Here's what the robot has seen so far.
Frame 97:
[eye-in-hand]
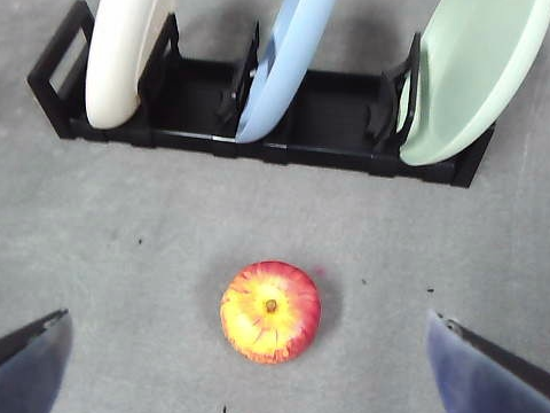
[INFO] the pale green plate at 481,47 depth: 43.7 centimeters.
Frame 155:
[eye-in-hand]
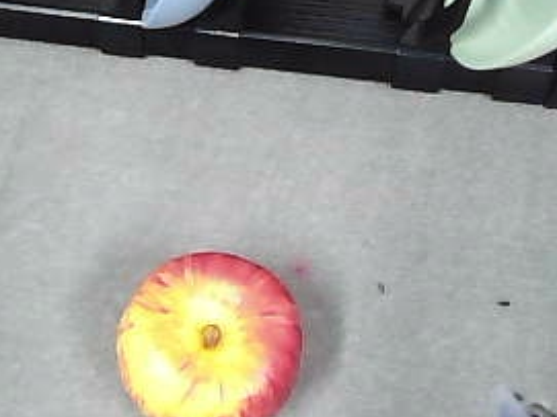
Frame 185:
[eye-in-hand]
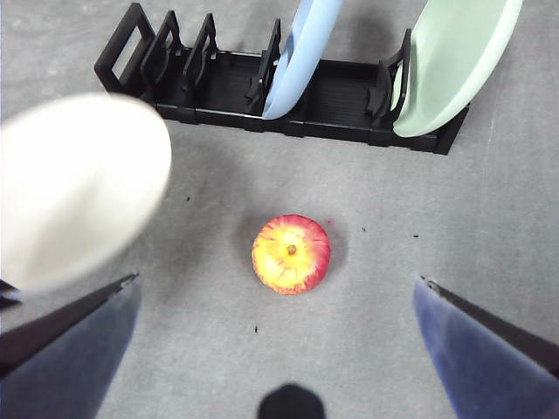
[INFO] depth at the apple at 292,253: 34.1 centimeters.
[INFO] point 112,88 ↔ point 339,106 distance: 27.1 centimeters.
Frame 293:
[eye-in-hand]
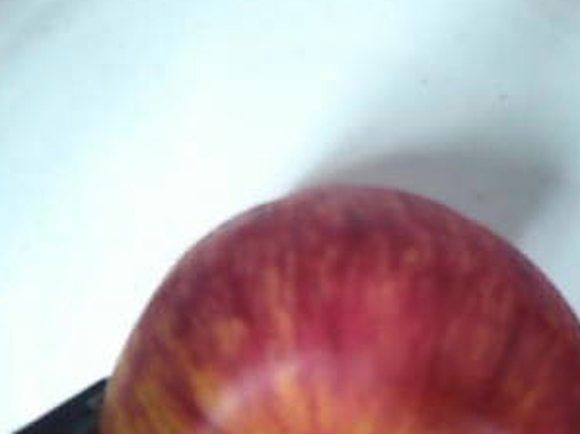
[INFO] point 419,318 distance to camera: 9.8 centimeters.
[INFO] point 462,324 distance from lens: 9.9 centimeters.
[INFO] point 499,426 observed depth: 9.7 centimeters.
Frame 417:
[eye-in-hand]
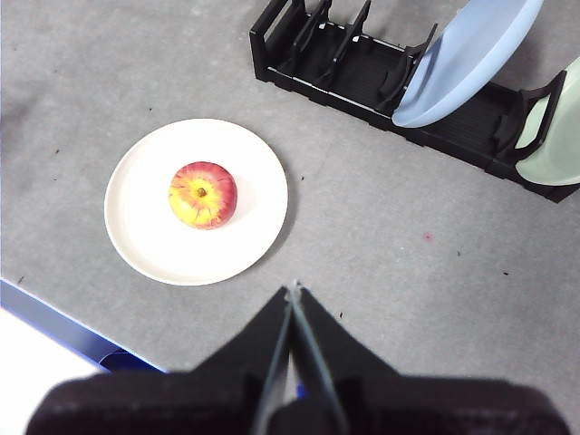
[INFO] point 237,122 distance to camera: 51.6 centimeters.
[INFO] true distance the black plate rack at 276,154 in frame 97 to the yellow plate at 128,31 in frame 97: 16.9 centimeters.
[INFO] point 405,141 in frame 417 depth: 50.6 centimeters.
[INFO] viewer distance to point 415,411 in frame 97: 36.9 centimeters.
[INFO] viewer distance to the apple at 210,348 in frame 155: 33.8 centimeters.
